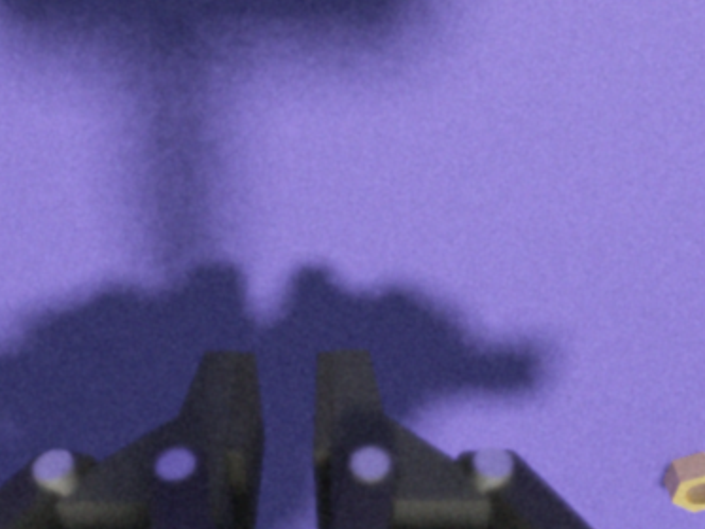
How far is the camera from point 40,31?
128 millimetres

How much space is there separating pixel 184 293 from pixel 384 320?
4.1cm

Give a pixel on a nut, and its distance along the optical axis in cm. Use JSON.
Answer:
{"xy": [698, 473], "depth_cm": 18.7}

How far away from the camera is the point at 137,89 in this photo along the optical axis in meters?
0.13

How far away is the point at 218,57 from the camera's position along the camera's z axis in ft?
0.43

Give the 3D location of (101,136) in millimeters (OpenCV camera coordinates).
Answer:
(-44, -22, 139)

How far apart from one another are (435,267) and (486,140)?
0.03 metres

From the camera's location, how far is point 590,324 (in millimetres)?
166

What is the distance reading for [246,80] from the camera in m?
0.13

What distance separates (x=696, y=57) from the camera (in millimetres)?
130

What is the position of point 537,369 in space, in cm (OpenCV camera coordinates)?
(4.0, 2.3, 17.4)

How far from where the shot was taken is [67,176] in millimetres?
144

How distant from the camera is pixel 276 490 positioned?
200mm
